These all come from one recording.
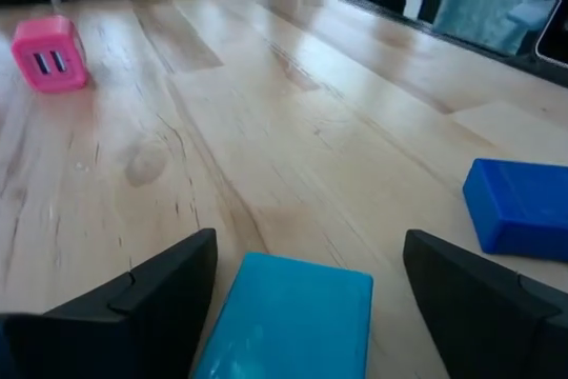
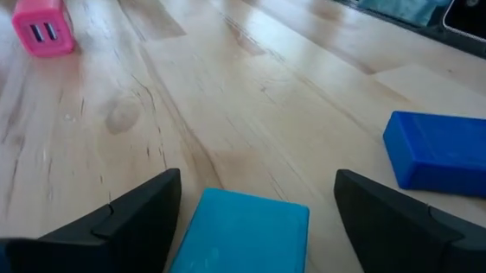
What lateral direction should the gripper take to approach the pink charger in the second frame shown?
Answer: left
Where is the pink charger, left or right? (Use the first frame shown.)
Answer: left
